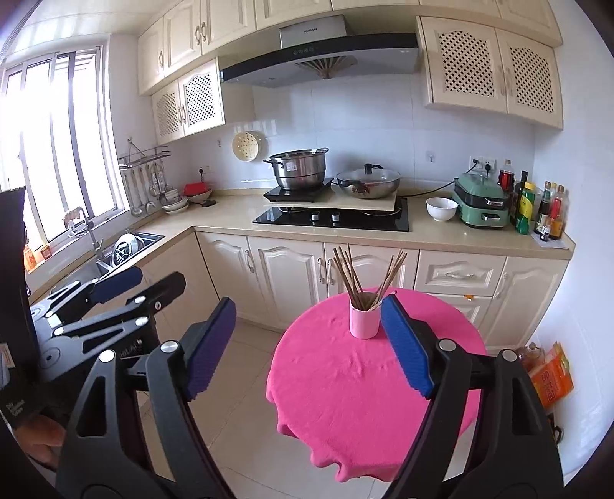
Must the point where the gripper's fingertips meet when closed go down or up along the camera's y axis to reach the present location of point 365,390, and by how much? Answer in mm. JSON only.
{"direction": "down", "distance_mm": 312}

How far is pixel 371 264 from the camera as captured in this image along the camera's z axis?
98.0 cm

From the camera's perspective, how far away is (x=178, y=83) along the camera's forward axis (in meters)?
1.18

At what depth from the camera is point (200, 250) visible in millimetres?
1360

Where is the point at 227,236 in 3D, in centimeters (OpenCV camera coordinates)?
(-43.9, 0.1, 122.6)

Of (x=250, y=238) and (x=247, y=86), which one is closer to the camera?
(x=250, y=238)

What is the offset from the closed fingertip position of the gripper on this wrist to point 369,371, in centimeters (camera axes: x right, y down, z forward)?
(14.5, 28.8, 35.8)

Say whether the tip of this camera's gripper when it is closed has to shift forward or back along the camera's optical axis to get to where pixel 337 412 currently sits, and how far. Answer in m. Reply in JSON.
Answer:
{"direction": "forward", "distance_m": 0.272}

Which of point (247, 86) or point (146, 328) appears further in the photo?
point (247, 86)

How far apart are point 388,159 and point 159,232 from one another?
146.8 centimetres

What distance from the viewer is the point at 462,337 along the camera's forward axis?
51.2cm

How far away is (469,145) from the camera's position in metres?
1.05

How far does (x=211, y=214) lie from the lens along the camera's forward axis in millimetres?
1439

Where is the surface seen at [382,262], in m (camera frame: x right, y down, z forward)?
(0.309, 0.108, 0.954)

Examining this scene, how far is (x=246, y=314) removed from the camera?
1.52 m

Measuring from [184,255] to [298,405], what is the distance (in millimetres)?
1110

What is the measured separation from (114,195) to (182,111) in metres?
0.78

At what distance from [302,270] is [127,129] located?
158.2 cm

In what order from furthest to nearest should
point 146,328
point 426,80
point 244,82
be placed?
1. point 244,82
2. point 426,80
3. point 146,328

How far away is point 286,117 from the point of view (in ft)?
4.57

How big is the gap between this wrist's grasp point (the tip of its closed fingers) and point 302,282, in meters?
1.07

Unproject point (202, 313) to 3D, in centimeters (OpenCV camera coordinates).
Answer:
(-70.4, 51.2, 140.2)

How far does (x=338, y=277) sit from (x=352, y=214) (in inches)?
12.19

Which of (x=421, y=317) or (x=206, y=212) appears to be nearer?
(x=421, y=317)

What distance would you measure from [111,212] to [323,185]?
149.3 cm

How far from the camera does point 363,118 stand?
1230mm

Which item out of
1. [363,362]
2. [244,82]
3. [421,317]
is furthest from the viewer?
[244,82]
